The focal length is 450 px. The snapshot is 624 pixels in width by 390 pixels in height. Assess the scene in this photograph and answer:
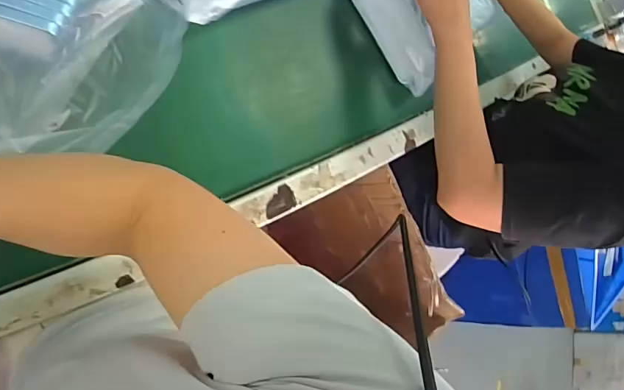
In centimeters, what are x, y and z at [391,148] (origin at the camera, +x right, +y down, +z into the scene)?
(11.8, -6.6, 65.6)

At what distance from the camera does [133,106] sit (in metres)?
0.438

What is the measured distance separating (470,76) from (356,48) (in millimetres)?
188

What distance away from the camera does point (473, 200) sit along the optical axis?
0.557m

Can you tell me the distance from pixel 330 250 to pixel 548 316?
73.0 cm

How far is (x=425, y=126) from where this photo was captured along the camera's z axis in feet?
2.367

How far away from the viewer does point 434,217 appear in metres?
0.848

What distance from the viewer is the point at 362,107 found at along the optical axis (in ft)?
2.120

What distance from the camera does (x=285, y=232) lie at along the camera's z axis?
119.0 cm

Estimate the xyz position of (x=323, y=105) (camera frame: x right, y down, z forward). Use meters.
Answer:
(0.017, -0.120, 0.607)

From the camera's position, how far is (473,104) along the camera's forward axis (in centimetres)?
54.7

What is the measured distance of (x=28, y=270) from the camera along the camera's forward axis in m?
0.376

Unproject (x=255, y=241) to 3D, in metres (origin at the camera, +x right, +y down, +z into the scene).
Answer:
(-0.036, 0.030, 0.288)

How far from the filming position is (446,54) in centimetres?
54.7
